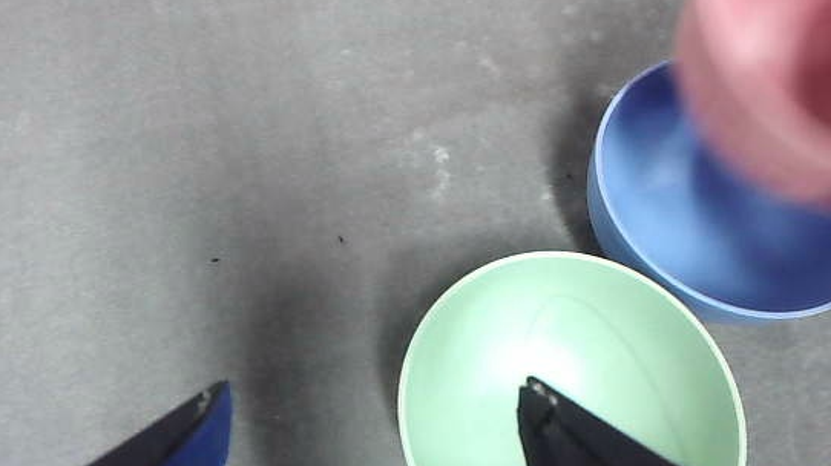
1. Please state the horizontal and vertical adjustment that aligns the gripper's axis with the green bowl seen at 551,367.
right 9.3 cm, down 11.2 cm
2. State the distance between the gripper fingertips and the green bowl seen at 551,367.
25.9 cm
